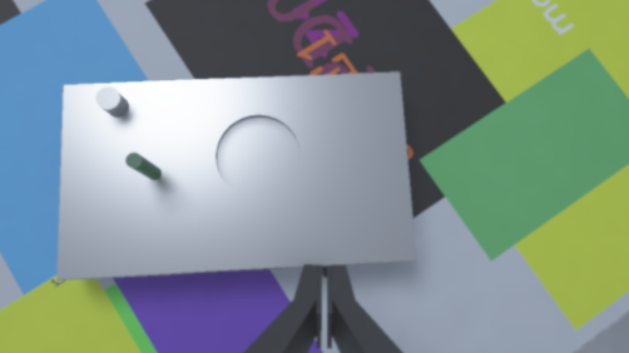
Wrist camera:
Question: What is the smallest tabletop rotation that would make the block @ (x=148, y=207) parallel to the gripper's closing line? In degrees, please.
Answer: 4 degrees

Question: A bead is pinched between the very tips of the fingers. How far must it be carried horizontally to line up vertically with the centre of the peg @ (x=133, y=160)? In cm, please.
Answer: 9 centimetres

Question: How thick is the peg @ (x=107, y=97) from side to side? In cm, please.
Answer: 1 centimetre

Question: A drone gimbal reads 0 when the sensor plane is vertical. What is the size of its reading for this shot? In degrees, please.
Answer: 78 degrees

